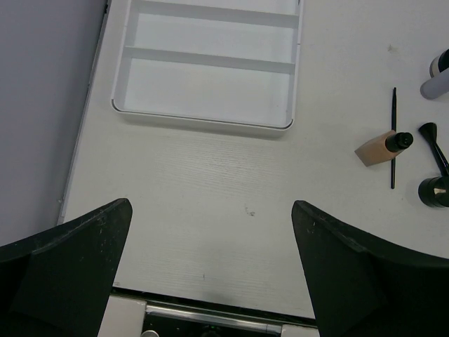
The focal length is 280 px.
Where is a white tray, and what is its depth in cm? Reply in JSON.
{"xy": [203, 64], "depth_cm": 43.9}
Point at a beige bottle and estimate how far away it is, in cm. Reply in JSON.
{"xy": [379, 150], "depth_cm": 36.4}
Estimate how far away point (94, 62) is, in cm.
46.2
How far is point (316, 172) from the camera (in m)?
0.42
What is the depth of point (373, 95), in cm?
43.5
